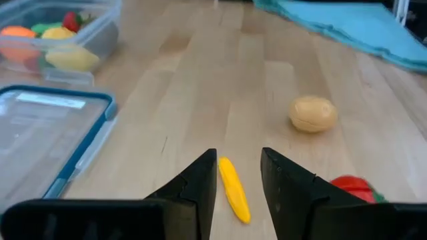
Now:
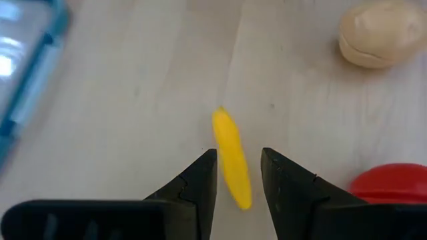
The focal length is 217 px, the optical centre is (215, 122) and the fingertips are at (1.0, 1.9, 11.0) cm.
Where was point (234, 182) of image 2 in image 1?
[235, 203]
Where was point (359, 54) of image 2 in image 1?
[302, 123]
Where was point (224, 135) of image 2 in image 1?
[226, 172]
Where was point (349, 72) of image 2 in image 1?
[300, 136]
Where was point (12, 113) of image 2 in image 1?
[77, 162]
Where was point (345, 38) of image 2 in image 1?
[293, 115]
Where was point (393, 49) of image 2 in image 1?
[319, 119]
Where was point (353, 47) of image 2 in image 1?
[298, 118]
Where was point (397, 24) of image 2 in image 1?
[317, 106]
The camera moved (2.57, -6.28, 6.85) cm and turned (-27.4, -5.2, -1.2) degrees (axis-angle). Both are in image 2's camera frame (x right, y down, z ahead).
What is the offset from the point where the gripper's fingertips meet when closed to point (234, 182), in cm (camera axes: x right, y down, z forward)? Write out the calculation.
In image 1: (235, 203)
Lens distortion: small
Corrected for the turn = (235, 203) rotated by (27.4, 5.2, 1.2) degrees = (253, 96)
Parallax in y = 96 - 182 = -86 px
Pixels from centre = 96 - 122 = -26 px
Depth = (focal length * move down - pixels from centre * move ahead) / parallax = (217 * (-6.28) - (-26) * 6.85) / (-86) = (-1362.76 - (-178.1)) / (-86) = -1184.66 / (-86) = 13.8 cm
Right of the camera = (x - centre x) * depth / focal length = (234 - 215) * 13.8 / 217 = 1.2 cm
Down from the camera = (y - centre y) * depth / focal length = (182 - 122) * 13.8 / 217 = 3.8 cm
Offset = (right, down, depth) - fingertips = (1.2, 3.8, 13.8) - (1.0, 1.9, 11.0) = (0.2, 1.9, 2.8) cm
Between the fingers? no
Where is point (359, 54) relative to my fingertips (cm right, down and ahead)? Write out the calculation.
In image 1: (302, 123)
Lens distortion: small
Corrected for the turn = (302, 123) rotated by (27.4, 5.2, 1.2) degrees = (340, 11)
Parallax in y = 11 - 54 = -43 px
Pixels from centre = 11 - 122 = -111 px
Depth = (focal length * move down - pixels from centre * move ahead) / parallax = (217 * (-6.28) - (-111) * 6.85) / (-43) = (-1362.76 - (-760.35)) / (-43) = -602.41 / (-43) = 14.0 cm
Right of the camera ~ 9.5 cm
Down from the camera ~ -4.4 cm
Offset = (right, down, depth) - fingertips = (9.5, -4.4, 14.0) - (1.0, 1.9, 11.0) = (8.5, -6.3, 3.0) cm
Between the fingers? no
